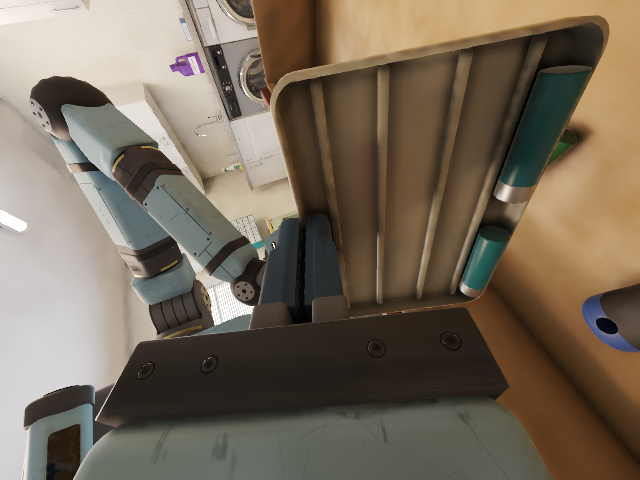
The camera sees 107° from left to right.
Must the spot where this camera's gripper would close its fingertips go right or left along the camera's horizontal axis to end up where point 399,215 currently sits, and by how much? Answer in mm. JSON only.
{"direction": "right", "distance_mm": 48}

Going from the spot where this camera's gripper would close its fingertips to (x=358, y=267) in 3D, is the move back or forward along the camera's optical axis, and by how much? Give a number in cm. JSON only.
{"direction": "forward", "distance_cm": 2.1}

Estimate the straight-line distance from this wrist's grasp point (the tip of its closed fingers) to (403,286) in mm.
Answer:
80

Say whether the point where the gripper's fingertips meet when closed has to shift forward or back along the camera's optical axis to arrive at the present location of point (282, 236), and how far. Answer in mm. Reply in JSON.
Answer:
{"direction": "back", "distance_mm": 23}

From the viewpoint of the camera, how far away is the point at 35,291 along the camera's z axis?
169.8cm

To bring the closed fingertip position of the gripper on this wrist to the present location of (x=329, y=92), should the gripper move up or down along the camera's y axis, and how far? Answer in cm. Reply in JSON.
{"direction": "up", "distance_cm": 5.6}

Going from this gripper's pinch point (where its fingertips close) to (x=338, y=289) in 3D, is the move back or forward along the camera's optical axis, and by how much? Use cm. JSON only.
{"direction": "back", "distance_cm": 5.0}

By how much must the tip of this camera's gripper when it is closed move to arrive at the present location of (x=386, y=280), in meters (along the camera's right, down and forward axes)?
(0.051, 0.026, 0.031)

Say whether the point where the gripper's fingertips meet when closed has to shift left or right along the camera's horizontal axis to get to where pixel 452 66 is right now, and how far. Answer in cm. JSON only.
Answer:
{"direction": "right", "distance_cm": 5.3}

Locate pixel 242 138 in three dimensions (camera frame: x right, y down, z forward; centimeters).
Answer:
(-84.1, -110.1, 258.2)

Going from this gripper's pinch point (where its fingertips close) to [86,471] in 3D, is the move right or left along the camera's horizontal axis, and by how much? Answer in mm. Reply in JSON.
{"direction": "left", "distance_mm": 42}

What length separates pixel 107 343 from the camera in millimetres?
2136

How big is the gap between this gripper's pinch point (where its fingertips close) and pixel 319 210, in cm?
2.0

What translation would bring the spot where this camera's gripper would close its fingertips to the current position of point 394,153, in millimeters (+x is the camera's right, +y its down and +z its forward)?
(38, -40, -27)

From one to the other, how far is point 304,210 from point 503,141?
0.09 m

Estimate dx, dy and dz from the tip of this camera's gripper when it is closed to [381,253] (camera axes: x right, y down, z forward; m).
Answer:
(0.042, 0.006, 0.008)

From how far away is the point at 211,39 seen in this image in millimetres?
1836

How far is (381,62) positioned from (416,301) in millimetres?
150

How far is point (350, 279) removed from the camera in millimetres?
160

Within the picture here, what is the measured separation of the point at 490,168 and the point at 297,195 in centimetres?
8.9
